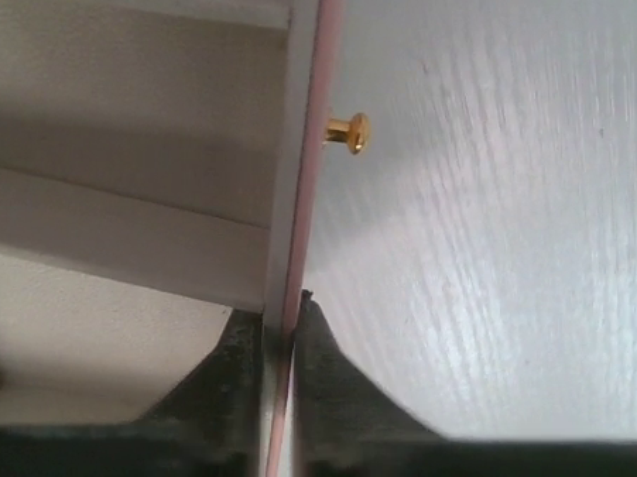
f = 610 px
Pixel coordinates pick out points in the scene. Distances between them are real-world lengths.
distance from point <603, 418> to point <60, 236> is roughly 16.3 cm
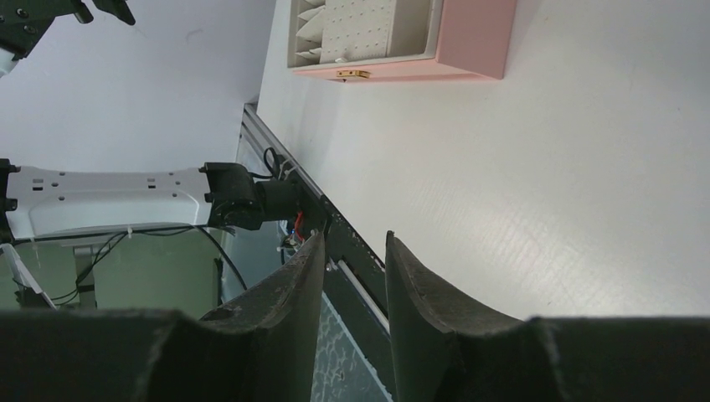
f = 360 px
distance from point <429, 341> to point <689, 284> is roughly 22.6 cm
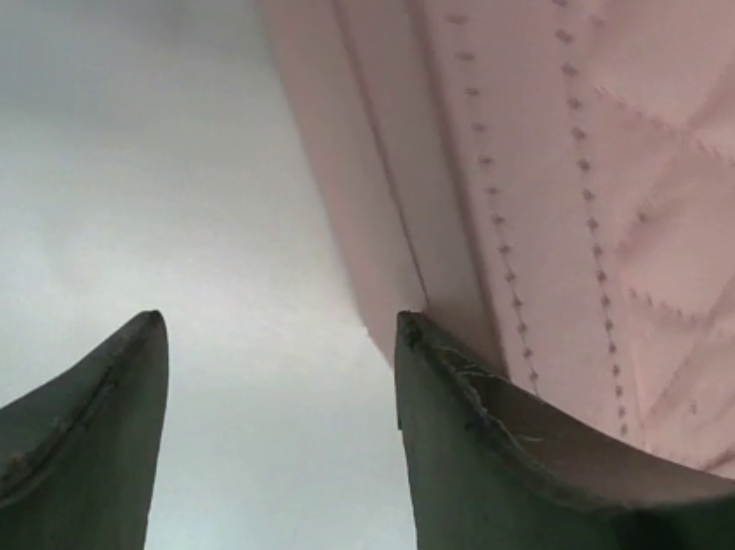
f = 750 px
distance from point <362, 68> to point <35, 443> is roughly 8.8 cm
